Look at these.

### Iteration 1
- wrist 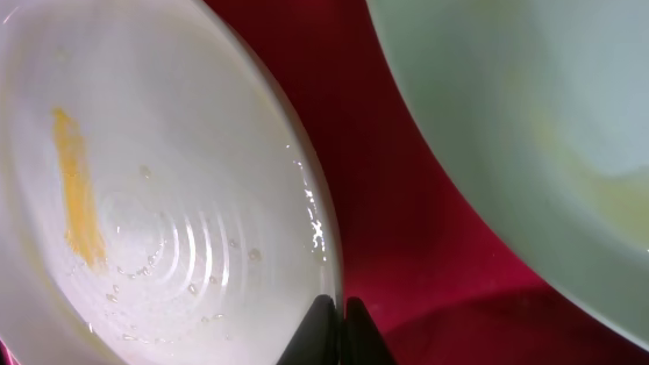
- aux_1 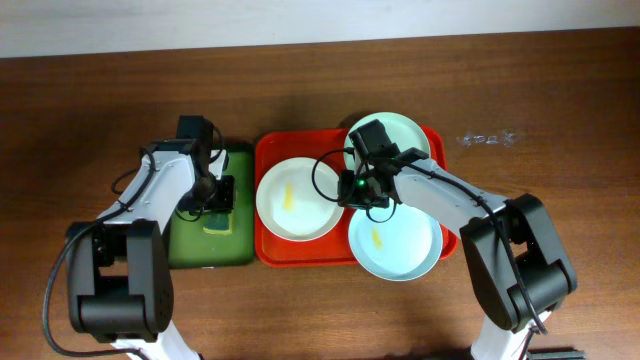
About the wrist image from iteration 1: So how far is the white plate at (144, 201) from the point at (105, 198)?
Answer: approx. 2.1 cm
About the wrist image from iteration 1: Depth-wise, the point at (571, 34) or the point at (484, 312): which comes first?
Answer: the point at (571, 34)

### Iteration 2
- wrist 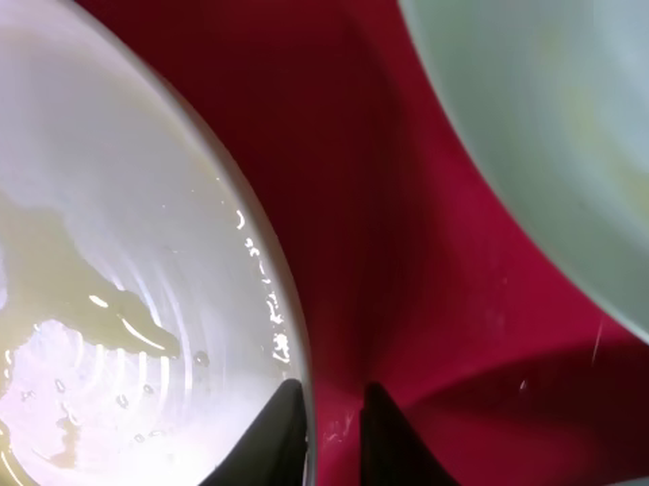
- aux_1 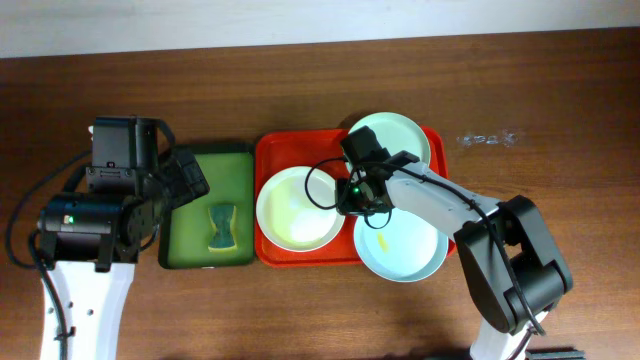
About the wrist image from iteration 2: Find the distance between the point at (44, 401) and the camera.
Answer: approx. 14.1 cm
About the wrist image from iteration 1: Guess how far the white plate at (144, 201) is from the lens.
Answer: approx. 13.1 cm
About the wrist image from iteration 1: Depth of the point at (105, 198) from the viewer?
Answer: approx. 14.1 cm
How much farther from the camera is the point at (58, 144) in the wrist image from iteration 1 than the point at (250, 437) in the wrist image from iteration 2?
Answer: 7.6 cm
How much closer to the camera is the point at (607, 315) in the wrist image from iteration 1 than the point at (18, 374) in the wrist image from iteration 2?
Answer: 7.7 cm
